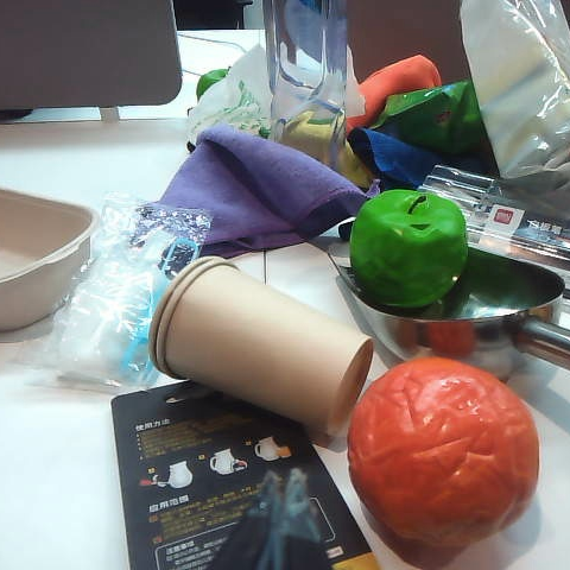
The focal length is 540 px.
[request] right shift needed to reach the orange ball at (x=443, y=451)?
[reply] yes
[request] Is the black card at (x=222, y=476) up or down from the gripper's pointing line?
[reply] down
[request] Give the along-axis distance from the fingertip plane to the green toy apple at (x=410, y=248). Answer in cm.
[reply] about 23.9 cm
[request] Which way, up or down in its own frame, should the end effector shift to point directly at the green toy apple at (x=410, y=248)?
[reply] down
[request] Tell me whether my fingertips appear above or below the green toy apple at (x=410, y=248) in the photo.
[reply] below
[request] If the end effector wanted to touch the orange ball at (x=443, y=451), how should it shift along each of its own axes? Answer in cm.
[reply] 4.7 cm right, then 6.8 cm down, then 7.7 cm forward
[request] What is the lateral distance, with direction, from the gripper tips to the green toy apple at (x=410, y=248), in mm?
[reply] 52 mm right
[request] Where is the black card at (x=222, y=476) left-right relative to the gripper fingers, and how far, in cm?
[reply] 4.6 cm left
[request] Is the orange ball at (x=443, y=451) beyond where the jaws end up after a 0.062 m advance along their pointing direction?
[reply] yes
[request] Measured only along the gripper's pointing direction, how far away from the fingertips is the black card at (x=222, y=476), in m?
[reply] about 0.114 m
